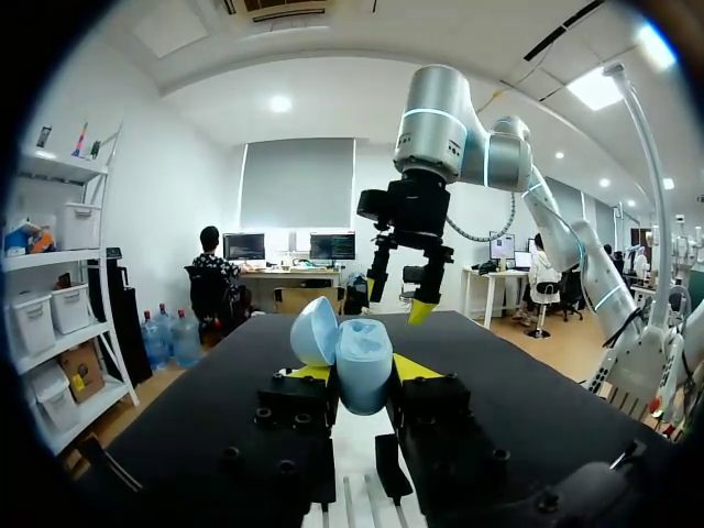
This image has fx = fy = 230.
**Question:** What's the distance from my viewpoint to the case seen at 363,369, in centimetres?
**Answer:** Somewhere near 9 cm.

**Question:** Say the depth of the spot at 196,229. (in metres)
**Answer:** About 2.21 m from the camera.

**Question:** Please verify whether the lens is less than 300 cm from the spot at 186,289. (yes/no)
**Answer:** yes

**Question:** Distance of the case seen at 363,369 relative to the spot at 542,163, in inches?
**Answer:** Around 162 in, point to point.

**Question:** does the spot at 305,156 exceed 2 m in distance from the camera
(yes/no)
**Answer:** yes

